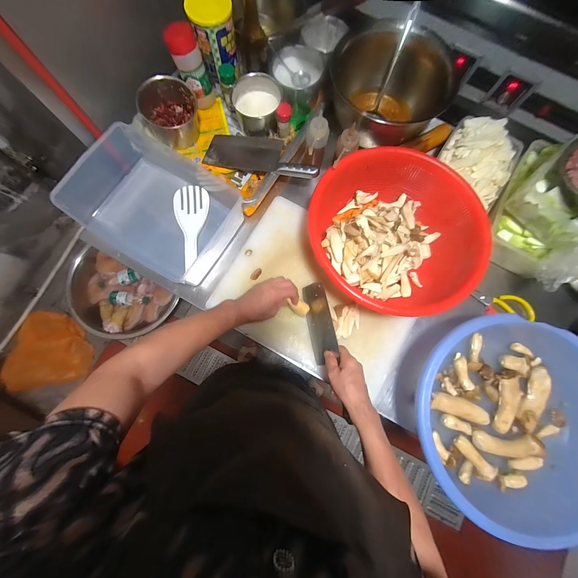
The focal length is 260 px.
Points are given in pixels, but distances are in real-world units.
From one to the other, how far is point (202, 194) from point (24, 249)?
116.3cm

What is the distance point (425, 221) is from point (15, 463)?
0.75m

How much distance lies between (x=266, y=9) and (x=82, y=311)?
1.31 m

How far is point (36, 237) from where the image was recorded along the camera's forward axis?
4.046ft

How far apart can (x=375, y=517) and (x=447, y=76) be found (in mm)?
793

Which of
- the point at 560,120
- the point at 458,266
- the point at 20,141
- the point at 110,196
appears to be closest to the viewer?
the point at 458,266

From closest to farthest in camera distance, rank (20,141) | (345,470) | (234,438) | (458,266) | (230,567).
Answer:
(230,567), (234,438), (345,470), (458,266), (20,141)

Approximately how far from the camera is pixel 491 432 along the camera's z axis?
1.737 feet

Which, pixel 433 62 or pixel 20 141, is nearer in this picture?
pixel 433 62

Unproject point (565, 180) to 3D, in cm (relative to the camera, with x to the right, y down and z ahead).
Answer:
(48.1, -18.8, 45.1)

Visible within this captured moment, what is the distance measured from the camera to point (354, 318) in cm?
59.1

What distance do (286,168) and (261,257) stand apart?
0.707ft

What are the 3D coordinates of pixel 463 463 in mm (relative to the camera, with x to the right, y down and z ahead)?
(350, 350, 521)

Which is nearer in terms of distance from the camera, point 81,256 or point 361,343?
point 361,343

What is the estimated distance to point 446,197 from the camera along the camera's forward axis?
0.57 meters

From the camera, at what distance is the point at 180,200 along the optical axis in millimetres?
649

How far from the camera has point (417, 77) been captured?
58.1cm

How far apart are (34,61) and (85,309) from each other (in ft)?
3.27

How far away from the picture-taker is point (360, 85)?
61.2 cm

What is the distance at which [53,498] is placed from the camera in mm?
176

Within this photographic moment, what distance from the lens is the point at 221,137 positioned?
2.245 ft

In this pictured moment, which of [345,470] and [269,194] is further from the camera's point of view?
[269,194]

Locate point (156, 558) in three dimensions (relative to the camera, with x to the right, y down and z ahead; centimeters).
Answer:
(-7.6, 15.6, 15.0)
